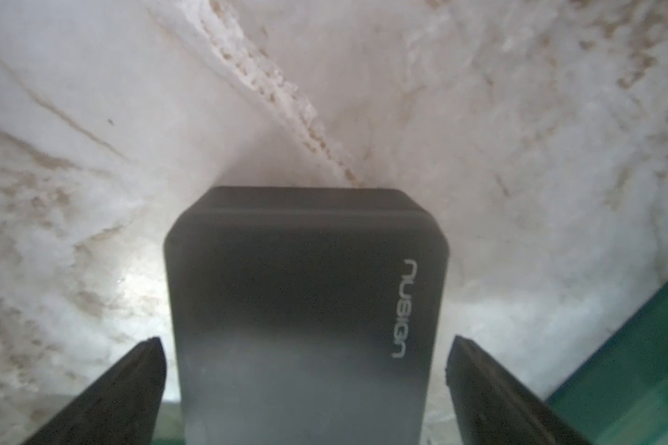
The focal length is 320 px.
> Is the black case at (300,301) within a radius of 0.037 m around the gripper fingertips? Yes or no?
Yes.
